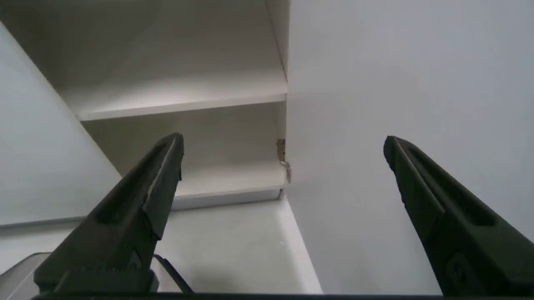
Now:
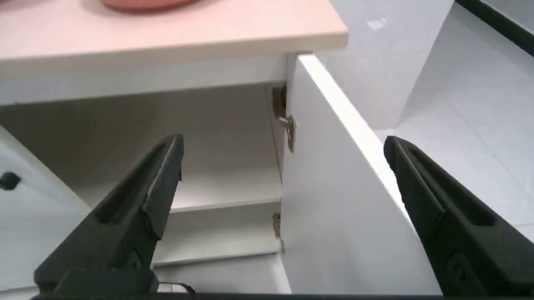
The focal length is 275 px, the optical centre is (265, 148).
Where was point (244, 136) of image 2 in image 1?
[243, 45]
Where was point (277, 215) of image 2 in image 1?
[281, 140]
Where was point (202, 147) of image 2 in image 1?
[194, 55]
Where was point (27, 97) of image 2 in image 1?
out of view
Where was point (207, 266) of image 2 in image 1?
[201, 212]
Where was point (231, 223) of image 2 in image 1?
[229, 162]
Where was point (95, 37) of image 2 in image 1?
out of view
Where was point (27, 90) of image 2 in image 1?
out of view
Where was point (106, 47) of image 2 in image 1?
out of view
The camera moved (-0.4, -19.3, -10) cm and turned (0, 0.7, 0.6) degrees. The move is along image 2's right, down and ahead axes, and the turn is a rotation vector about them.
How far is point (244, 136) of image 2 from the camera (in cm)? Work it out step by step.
In image 1: (243, 45)
Lens distortion: small
Corrected for the turn = (243, 45) rotated by (0, -0.7, -0.6) degrees = (239, 45)
Shift in y = 45 − 136 = -91 px
Pixels from centre = 45 − 148 = -103 px
Depth = (focal length × move down − pixels from centre × move ahead) / shift = (275 × (-19.3) − (-103) × (-10)) / (-91) = (-5307.5 − 1030) / (-91) = -6337.5 / (-91) = 69.6 cm
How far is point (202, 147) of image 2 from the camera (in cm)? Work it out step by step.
In image 1: (194, 55)
Lens distortion: small
Corrected for the turn = (194, 55) rotated by (0, -0.7, -0.6) degrees = (189, 55)
Shift in y = 55 − 147 = -92 px
Pixels from centre = 55 − 148 = -93 px
Depth = (focal length × move down − pixels from centre × move ahead) / shift = (275 × (-19.3) − (-93) × (-10)) / (-92) = (-5307.5 − 930) / (-92) = -6237.5 / (-92) = 67.8 cm
